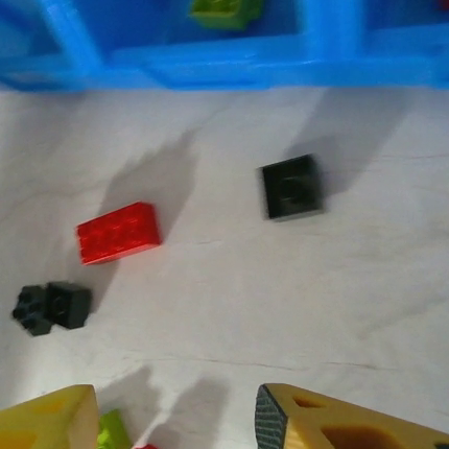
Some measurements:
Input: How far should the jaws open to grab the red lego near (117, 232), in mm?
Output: About 34 millimeters across.
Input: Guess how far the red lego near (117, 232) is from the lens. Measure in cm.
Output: It's 29.9 centimeters away.
